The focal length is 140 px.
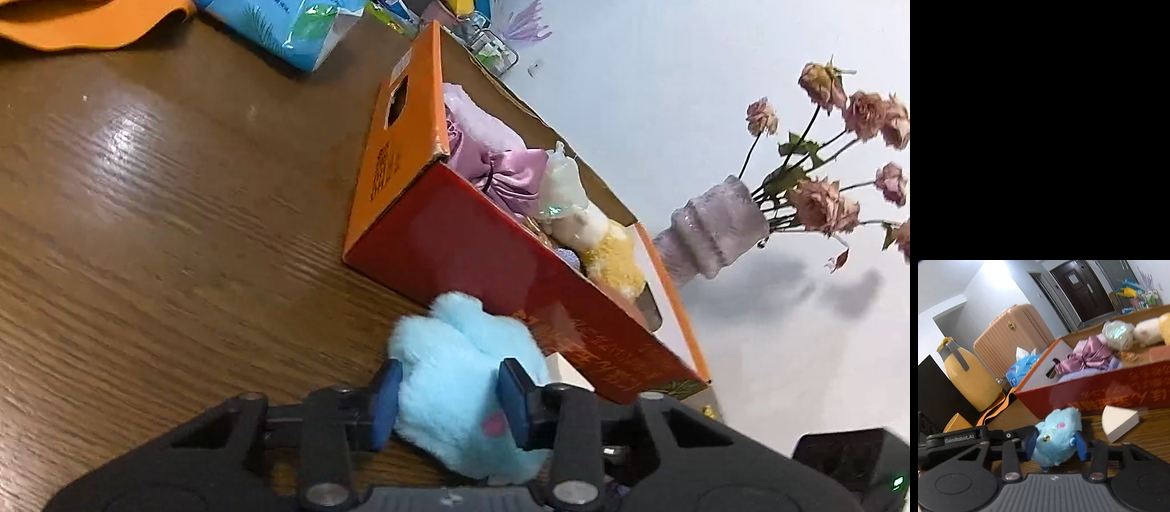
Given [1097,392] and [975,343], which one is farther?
[975,343]

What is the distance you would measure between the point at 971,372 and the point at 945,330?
185.42 inches

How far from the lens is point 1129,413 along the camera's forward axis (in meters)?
0.135

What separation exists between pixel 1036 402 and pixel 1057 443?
0.104 metres

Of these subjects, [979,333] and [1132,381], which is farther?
[979,333]

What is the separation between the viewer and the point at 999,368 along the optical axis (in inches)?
24.34

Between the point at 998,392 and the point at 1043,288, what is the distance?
11.983 ft

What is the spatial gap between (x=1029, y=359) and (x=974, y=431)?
0.304 metres

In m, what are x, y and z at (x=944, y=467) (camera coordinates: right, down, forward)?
(-0.050, 0.038, 0.050)

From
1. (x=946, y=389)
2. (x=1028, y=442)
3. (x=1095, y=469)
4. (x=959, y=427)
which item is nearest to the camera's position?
(x=1095, y=469)

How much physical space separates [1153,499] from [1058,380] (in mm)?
281

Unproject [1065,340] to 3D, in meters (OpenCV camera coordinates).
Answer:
(0.057, -0.127, 0.381)

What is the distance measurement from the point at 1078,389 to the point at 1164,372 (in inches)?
3.95

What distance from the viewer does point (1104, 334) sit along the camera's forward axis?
9.92 inches

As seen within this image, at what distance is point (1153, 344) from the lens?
0.224 meters

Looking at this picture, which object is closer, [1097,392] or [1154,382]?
[1154,382]

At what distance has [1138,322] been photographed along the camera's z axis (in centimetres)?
25.1

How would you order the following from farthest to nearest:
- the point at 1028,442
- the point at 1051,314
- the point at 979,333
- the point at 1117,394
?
the point at 979,333 → the point at 1051,314 → the point at 1117,394 → the point at 1028,442

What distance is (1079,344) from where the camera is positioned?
1.119ft

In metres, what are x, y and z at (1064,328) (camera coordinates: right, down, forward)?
(0.477, -1.413, 3.331)

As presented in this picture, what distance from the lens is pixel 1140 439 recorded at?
0.123 m

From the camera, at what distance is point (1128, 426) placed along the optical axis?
137 mm

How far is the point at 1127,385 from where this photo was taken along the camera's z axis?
0.134m
